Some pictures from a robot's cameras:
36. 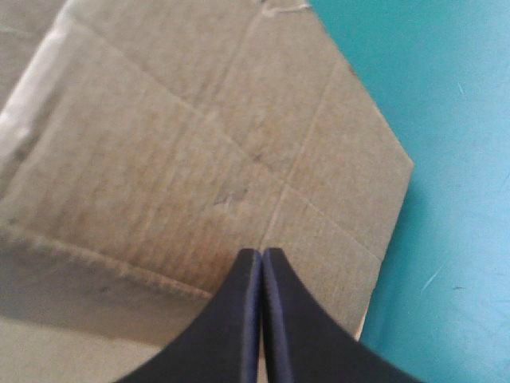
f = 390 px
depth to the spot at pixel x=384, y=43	293 mm
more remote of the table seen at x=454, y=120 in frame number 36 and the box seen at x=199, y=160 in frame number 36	the table
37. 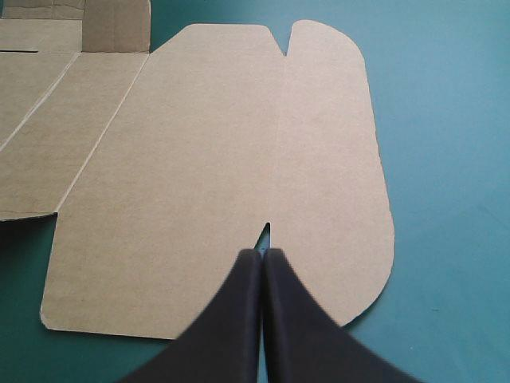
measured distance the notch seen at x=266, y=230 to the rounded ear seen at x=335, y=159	98 mm
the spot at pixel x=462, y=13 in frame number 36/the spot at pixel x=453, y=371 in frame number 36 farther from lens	the spot at pixel x=462, y=13 in frame number 36
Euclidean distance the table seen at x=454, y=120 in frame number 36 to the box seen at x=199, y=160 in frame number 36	189 mm
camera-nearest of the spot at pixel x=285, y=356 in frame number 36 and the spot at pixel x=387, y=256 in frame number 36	the spot at pixel x=285, y=356 in frame number 36
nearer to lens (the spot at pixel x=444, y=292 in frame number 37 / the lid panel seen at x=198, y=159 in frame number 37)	the spot at pixel x=444, y=292 in frame number 37
